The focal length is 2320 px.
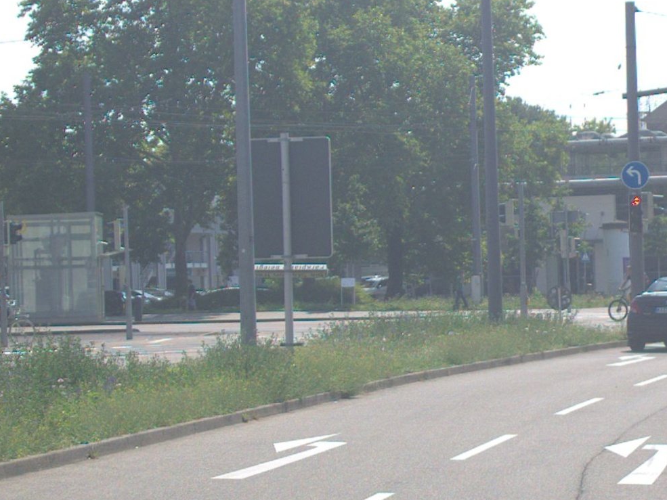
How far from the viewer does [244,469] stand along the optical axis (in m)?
18.2

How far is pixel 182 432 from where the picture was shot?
2118cm

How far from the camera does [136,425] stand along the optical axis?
20.5m

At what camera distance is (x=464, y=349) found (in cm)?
3466

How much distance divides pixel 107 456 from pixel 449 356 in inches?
619

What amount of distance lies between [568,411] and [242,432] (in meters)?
4.51

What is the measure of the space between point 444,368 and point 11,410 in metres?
14.3

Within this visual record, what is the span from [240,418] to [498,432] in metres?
2.62

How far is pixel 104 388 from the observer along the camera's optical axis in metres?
23.1

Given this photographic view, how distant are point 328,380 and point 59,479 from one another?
9247 mm

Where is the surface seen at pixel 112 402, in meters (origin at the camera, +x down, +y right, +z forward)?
(1.45, -2.10, 22.13)

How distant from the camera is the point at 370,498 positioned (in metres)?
15.8

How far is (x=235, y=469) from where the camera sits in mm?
18174

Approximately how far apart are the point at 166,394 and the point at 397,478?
491 cm

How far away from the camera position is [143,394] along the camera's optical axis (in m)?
22.5

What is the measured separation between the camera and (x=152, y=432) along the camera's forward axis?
2068 cm

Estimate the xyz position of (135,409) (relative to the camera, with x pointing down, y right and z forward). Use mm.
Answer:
(1411, -1762, 20621)

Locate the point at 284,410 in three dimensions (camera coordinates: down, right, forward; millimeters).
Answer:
(1686, -518, 24526)
